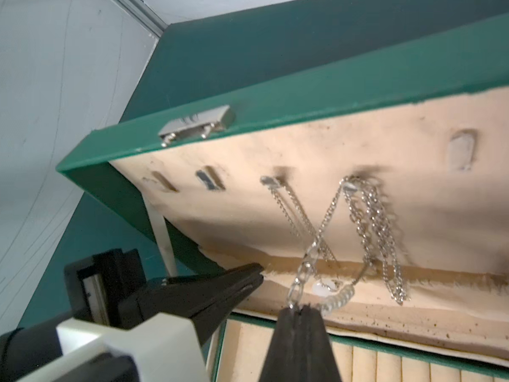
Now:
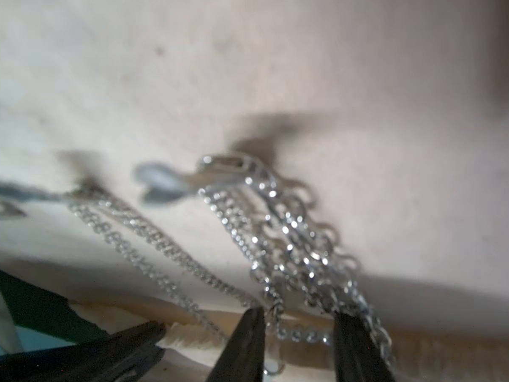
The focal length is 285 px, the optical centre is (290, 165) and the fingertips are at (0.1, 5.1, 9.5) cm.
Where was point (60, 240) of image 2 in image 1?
[226, 206]
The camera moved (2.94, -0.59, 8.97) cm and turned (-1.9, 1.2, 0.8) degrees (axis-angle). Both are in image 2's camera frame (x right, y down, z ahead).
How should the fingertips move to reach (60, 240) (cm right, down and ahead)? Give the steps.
Match in image 1: (226, 206)
Lens distortion: small
With the camera's turn undone = (226, 206) rotated by (1.9, -1.2, -0.8) degrees = (221, 198)
Disparity in x = 221 − 60 = 161 px
Pixels from centre = 221 − 290 = -69 px
Depth = (focal length × move right − pixels from centre × move ahead) / disparity = (285 × 2.94 − (-69) × 8.97) / 161 = (837.9 − (-618.93)) / 161 = 1456.83 / 161 = 9.0 cm
Right of the camera ≈ -7.3 cm
Down from the camera ≈ 2.2 cm
Offset = (right, down, depth) − fingertips = (-7.3, 2.2, 9.0) − (0.1, 5.1, 9.5) = (-7.4, -2.9, -0.5) cm
Between the fingers? no
